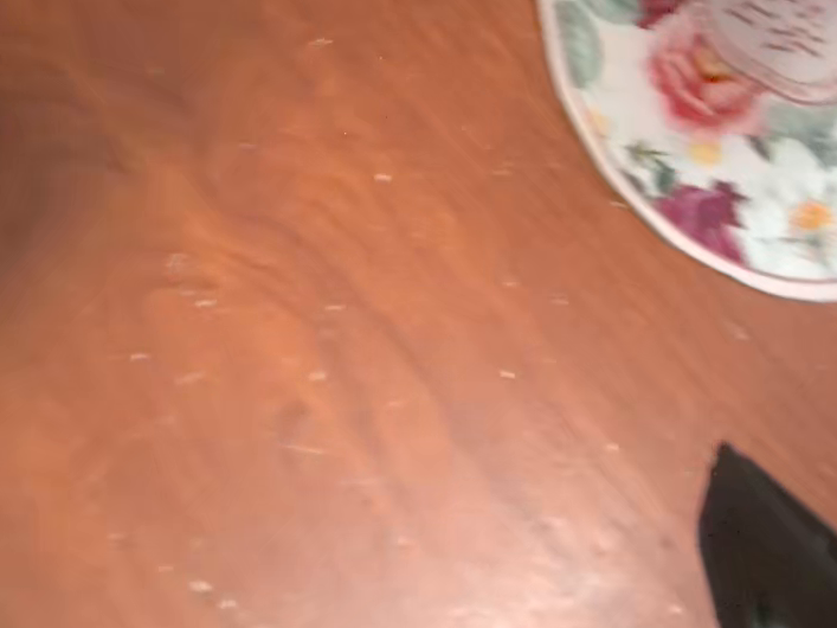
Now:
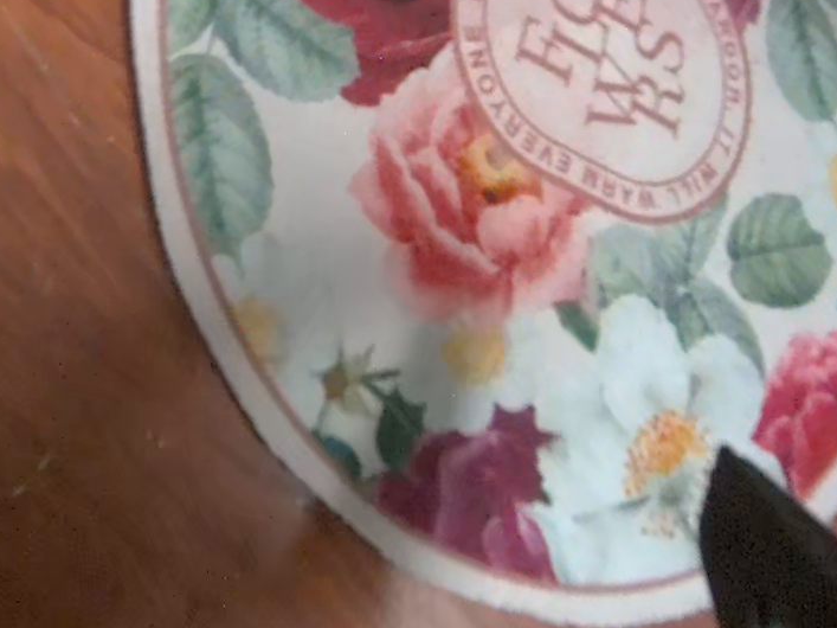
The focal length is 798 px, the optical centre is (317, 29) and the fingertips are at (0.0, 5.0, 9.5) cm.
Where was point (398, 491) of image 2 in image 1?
[665, 205]
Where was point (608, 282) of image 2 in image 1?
[777, 130]
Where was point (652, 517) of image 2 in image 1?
[802, 249]
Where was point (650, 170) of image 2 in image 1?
[803, 76]
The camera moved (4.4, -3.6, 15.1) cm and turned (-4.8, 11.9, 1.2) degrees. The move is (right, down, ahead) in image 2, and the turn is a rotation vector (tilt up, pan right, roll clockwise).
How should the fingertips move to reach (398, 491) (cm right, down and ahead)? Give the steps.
Same point in image 1: (665, 205)
Lens distortion: small
Corrected for the turn = (665, 205) rotated by (4.8, -11.9, -1.2) degrees = (481, 122)
Disparity in y = 122 - 491 = -369 px
Pixels from centre = 122 - 29 = 93 px
Depth = (focal length × move down - pixels from centre × move ahead) / disparity = (798 × (-3.6) - 93 × 15.1) / (-369) = (-2872.8 - 1404.3) / (-369) = -4277.1 / (-369) = 11.6 cm
Right of the camera ≈ 1.2 cm
Down from the camera ≈ 6.3 cm
From the fingertips = (right, down, depth) - fingertips = (1.2, 6.3, 11.6) - (0.0, 5.0, 9.5) = (1.2, 1.3, 2.1) cm
Between the fingers? no
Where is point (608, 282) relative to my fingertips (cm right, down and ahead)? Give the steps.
Same point in image 1: (777, 130)
Lens distortion: small
Corrected for the turn = (777, 130) rotated by (4.8, -11.9, -1.2) degrees = (576, 49)
Disparity in y = 49 - 282 = -233 px
Pixels from centre = 49 - 29 = 20 px
Depth = (focal length × move down - pixels from centre × move ahead) / disparity = (798 × (-3.6) - 20 × 15.1) / (-233) = (-2872.8 - 302) / (-233) = -3174.8 / (-233) = 13.6 cm
Right of the camera ≈ 5.0 cm
Down from the camera ≈ 4.0 cm
From the fingertips = (right, down, depth) - fingertips = (5.0, 4.0, 13.6) - (0.0, 5.0, 9.5) = (5.0, -1.0, 4.1) cm
Between the fingers? no
